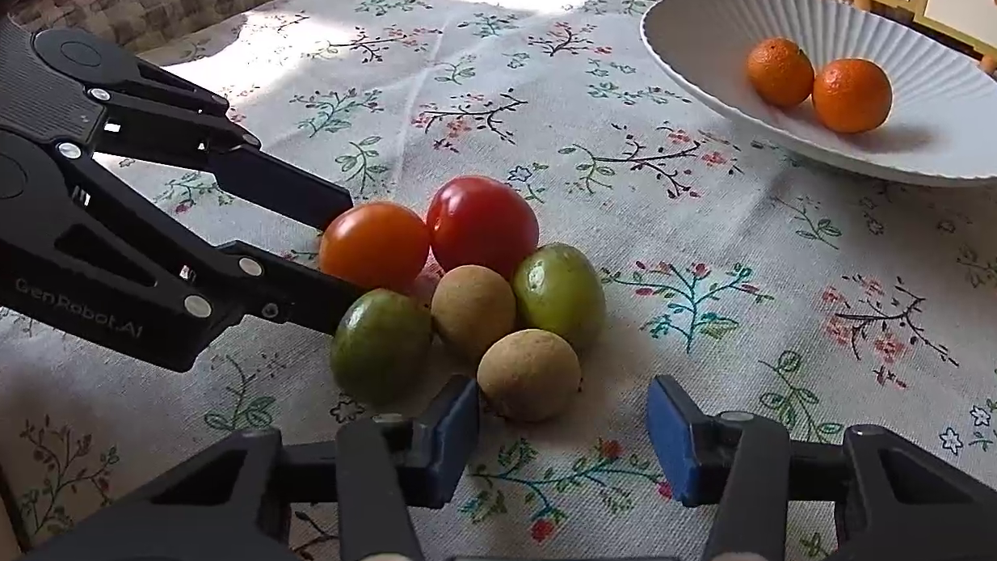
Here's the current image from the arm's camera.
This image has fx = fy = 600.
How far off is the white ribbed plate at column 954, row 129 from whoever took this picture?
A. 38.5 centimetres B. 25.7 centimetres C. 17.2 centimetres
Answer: B.
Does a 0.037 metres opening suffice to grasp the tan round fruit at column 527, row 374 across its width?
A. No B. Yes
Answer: B.
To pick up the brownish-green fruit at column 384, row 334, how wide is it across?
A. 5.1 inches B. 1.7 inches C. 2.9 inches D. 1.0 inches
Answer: D.
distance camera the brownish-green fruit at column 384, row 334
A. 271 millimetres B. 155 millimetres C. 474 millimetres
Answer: B.
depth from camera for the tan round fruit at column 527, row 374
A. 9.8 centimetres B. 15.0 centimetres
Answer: B.
